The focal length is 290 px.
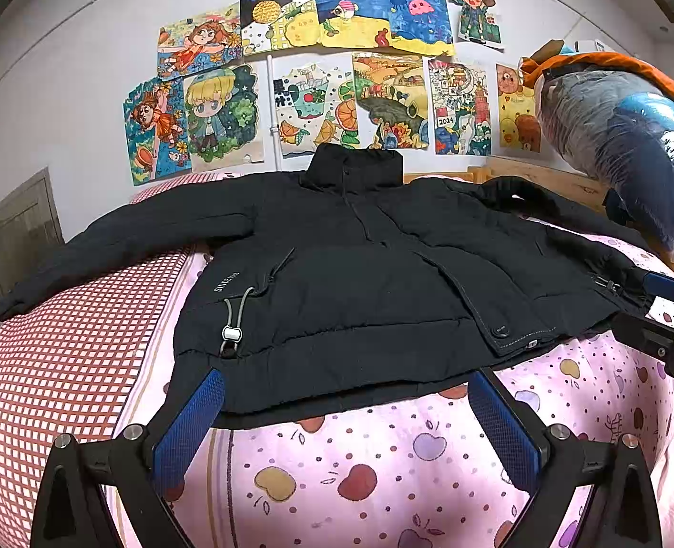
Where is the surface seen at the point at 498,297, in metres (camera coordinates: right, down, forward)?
(0.116, 0.016, 0.188)

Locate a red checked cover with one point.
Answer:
(64, 359)

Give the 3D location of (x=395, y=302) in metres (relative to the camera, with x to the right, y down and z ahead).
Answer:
(0.038, 0.018, 0.187)

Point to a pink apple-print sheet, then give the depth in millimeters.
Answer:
[374,479], 100 millimeters

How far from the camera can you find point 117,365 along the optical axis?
0.524 ft

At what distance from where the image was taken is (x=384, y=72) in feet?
2.67

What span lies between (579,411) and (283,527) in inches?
6.64

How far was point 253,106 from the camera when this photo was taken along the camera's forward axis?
2.649 feet

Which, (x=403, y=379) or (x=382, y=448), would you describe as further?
(x=403, y=379)

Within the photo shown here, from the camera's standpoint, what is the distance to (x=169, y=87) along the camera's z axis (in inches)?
28.39

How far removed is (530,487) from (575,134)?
79.9 centimetres

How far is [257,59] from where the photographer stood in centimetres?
74.0

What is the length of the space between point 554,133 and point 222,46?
1.04 metres

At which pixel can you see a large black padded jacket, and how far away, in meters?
[351, 268], 0.213 meters

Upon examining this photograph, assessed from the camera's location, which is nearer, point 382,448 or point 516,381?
point 382,448

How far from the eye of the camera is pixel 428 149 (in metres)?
0.94

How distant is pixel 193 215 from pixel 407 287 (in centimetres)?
34.7

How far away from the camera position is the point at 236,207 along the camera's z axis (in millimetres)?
465

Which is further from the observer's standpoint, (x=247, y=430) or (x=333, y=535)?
(x=247, y=430)

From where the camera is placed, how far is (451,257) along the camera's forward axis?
0.23m
